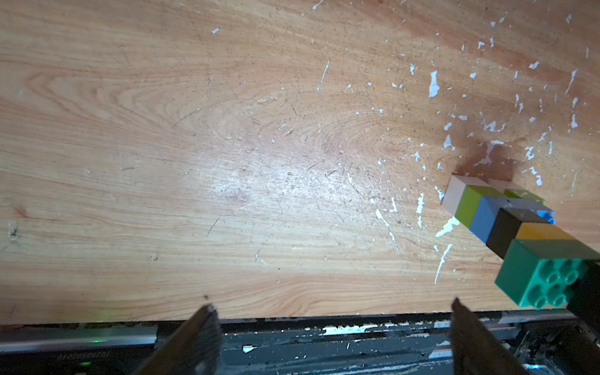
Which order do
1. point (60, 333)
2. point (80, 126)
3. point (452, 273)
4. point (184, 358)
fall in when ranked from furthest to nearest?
1. point (452, 273)
2. point (60, 333)
3. point (80, 126)
4. point (184, 358)

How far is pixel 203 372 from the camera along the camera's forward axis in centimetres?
9.5

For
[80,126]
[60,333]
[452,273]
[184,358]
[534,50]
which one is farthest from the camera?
[452,273]

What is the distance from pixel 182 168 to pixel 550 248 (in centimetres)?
24.2

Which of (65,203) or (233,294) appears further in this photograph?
(233,294)

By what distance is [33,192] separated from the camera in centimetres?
20.3

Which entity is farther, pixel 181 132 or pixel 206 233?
pixel 206 233

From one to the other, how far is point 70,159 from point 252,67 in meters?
0.12

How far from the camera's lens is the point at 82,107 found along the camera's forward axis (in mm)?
185

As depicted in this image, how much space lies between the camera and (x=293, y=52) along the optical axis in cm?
19.1

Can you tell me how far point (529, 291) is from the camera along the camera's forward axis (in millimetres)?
162

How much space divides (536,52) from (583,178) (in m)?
0.17

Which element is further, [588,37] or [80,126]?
[588,37]

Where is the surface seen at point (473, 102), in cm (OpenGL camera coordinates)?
(15.0, 6.9, -23.2)

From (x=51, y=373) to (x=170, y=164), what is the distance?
0.18 m

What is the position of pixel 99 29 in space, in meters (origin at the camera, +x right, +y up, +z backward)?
(-0.111, 0.084, -0.168)

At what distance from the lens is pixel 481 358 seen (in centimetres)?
7.4

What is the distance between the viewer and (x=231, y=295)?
0.27 metres

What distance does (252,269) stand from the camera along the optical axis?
263mm

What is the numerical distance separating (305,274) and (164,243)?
120mm

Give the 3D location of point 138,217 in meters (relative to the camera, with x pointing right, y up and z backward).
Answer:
(-0.112, -0.018, -0.223)

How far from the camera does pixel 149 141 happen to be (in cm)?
20.1

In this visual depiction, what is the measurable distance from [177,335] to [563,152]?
37.1cm
